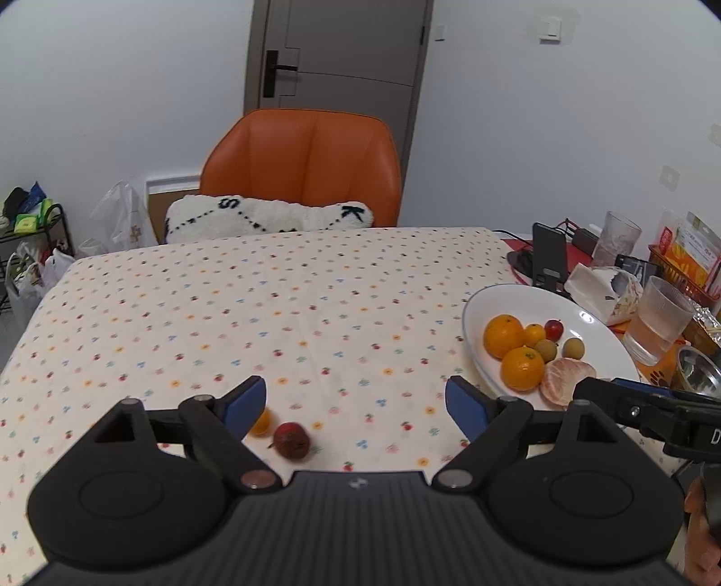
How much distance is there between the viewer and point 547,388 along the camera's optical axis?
244mm

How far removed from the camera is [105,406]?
200 mm

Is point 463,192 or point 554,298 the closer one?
point 554,298

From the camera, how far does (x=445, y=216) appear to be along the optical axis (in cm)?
148.2

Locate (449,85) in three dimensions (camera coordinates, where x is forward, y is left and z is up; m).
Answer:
(1.268, -0.423, 0.988)

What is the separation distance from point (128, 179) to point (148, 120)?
0.306 meters

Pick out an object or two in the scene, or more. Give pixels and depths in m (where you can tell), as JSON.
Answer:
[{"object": "white plate", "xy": [595, 324], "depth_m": 0.314}, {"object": "dotted tablecloth", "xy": [271, 306], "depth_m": 0.332}, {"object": "orange chair", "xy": [307, 167], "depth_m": 0.751}, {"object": "steel bowl", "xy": [699, 374]}, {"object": "dark red fruit", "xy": [292, 441], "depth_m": 0.193}, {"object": "ribbed glass", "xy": [658, 320]}]

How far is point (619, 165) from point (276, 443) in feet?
3.299

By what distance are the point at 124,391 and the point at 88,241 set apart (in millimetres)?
1546

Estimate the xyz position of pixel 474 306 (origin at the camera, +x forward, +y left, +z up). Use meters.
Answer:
(0.311, -0.112, -0.005)

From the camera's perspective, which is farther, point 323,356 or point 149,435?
point 323,356

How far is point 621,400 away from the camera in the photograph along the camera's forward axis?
12.2 cm

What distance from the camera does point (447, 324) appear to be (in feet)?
1.117

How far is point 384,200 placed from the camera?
2.218ft

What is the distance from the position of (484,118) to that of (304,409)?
131.8 centimetres

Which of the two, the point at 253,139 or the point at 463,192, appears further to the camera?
the point at 463,192

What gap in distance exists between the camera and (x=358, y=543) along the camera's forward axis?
0.140 ft

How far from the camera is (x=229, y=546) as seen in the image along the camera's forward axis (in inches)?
1.56
